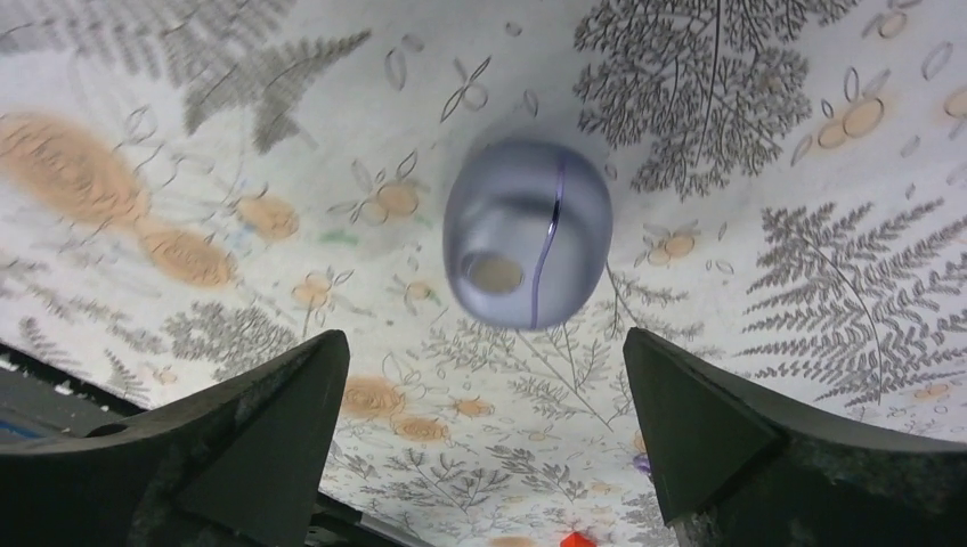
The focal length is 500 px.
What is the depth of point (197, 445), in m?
0.073
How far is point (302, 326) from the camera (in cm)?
20.1
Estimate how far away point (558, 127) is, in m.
0.135
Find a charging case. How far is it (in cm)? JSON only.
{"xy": [528, 217], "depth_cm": 12.8}
